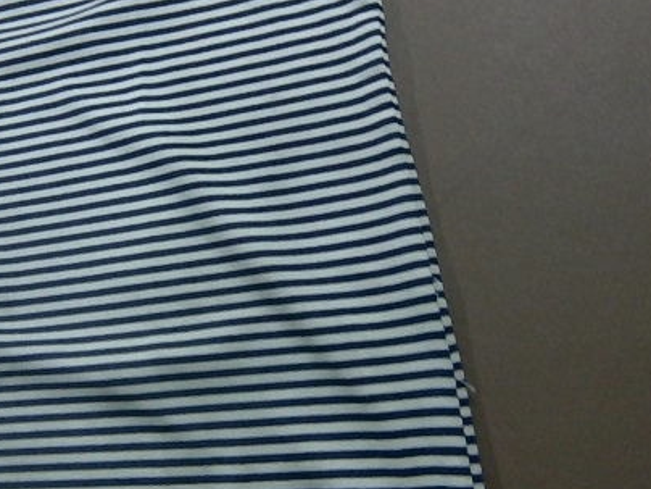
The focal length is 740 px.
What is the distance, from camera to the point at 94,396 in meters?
0.299

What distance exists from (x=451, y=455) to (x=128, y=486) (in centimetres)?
12.4

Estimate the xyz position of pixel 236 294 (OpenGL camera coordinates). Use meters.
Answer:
(-0.035, -0.019, -0.293)

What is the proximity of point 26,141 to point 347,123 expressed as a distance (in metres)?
0.147

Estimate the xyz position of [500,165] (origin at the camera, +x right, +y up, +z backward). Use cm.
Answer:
(6.5, 3.0, -27.8)

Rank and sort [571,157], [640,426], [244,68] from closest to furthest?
[640,426]
[571,157]
[244,68]

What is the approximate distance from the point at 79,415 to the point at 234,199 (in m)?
0.106

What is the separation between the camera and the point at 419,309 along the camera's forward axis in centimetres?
27.2

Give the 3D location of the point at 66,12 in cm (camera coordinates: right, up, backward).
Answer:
(-12.0, 10.7, -33.6)

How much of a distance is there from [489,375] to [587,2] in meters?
0.145

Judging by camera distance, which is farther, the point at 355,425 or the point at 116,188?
the point at 116,188

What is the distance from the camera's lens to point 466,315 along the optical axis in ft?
0.893

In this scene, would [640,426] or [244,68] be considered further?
[244,68]

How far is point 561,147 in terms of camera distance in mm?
274

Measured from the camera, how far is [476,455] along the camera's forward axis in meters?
0.261

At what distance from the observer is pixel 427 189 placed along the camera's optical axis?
28.4 centimetres

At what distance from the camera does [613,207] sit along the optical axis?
266 mm

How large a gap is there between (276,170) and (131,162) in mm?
64

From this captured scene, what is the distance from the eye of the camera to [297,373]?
0.925 ft

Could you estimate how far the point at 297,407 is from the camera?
0.918 ft

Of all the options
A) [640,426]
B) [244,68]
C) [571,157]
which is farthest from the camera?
[244,68]

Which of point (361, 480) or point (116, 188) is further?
point (116, 188)

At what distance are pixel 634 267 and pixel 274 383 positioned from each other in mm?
135
